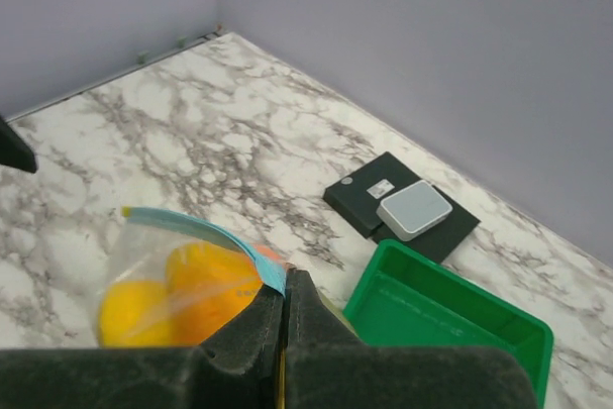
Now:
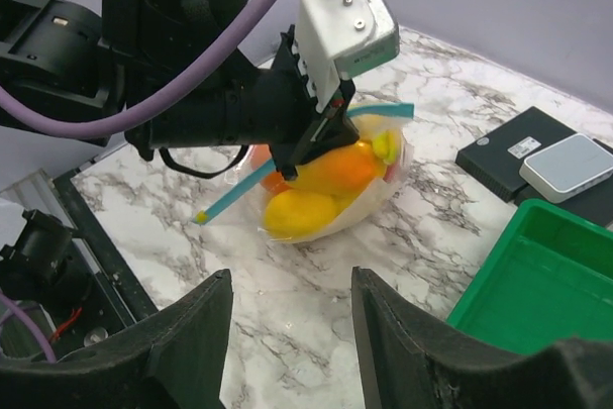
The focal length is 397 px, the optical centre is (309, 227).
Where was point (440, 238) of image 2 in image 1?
[309, 272]
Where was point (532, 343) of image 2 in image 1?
hidden
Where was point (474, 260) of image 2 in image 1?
[339, 293]
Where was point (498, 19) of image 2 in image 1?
[360, 68]
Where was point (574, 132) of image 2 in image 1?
[418, 178]
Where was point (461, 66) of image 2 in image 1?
[327, 105]
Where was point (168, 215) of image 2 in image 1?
[2, 246]
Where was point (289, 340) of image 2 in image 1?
hidden
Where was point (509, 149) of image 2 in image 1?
[368, 190]
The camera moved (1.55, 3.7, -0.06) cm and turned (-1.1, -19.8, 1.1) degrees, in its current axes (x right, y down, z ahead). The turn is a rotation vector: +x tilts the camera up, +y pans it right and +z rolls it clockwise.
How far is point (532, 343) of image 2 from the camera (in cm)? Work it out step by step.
Match in image 1: hidden, so can't triangulate
Depth ≈ 43.4 cm
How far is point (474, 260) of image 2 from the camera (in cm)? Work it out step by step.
Match in image 1: (339, 293)
Lens distortion: small
Corrected for the turn = (339, 293) rotated by (1.1, 19.8, -1.1) degrees = (488, 289)
Parallax in y = 289 − 260 = 29 px
Pixels from centre = 289 − 227 = 62 px
Depth = (focal length × move down − pixels from centre × move ahead) ÷ parallax = (397 × 3.7 − 62 × (-0.06)) ÷ 29 = (1468.9 − (-3.72)) ÷ 29 = 1472.62 ÷ 29 = 50.8 cm
